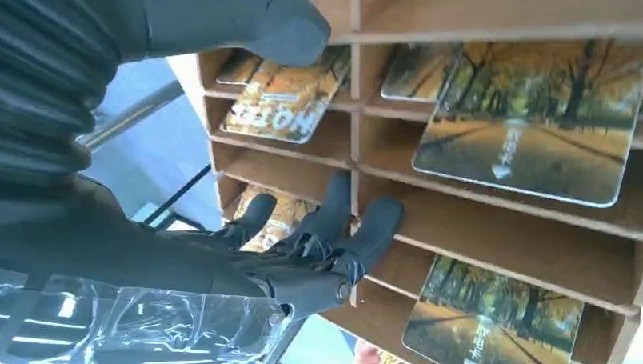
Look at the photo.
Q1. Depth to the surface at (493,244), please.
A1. It's roughly 131 mm from the lens.

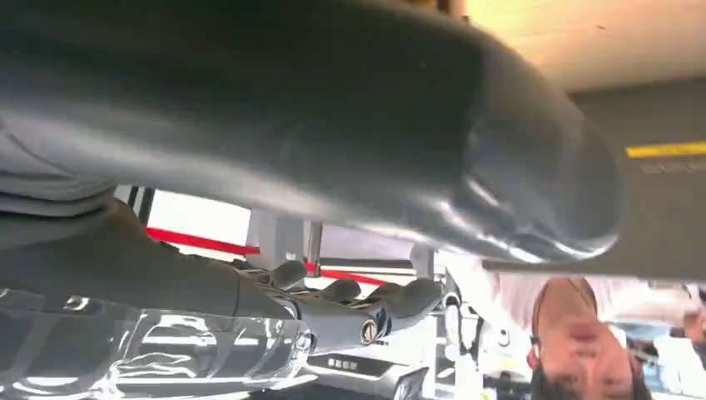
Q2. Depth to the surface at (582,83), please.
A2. It's roughly 437 mm from the lens.

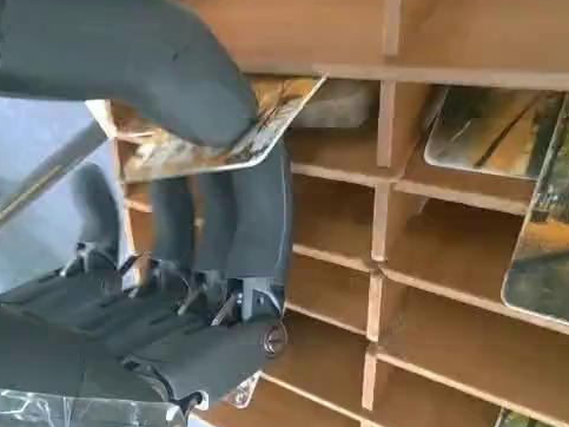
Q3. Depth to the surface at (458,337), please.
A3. It's roughly 144 mm from the lens.

